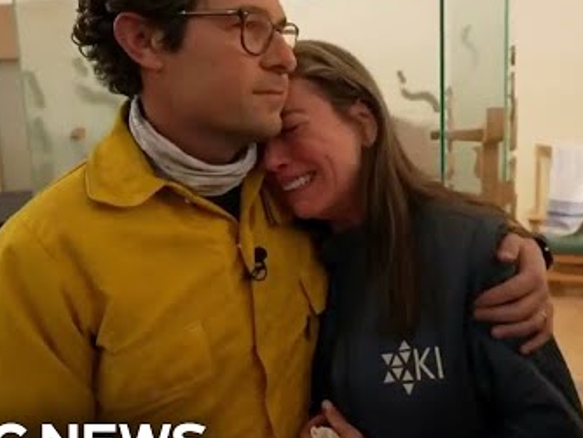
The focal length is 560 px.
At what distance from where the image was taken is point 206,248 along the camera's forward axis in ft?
2.71

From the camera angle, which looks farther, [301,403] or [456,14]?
[456,14]

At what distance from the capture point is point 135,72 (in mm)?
902

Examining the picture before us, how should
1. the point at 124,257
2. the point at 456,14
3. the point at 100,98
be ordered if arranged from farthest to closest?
1. the point at 100,98
2. the point at 456,14
3. the point at 124,257

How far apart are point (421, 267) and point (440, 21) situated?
833mm

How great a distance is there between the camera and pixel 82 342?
2.60ft

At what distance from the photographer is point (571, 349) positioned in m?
3.01

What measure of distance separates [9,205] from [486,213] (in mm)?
3102

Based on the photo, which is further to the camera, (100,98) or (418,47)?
(100,98)

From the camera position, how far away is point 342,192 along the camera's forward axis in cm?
87

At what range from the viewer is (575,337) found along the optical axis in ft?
10.3

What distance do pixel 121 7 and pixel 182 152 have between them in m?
0.22

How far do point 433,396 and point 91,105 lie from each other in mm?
1883

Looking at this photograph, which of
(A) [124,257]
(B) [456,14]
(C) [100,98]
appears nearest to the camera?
(A) [124,257]

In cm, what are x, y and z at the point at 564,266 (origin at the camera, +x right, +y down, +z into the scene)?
(188, 33, 370)

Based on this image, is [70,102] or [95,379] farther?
[70,102]

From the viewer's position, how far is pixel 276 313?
857 millimetres

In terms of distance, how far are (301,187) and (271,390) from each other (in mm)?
300

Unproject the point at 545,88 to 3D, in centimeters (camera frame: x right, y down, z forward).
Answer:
(187, -96, 389)

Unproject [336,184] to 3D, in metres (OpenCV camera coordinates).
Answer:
(0.07, -0.05, 0.86)

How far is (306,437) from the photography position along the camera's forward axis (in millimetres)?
861

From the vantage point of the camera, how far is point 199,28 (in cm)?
78

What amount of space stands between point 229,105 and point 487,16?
3.49ft
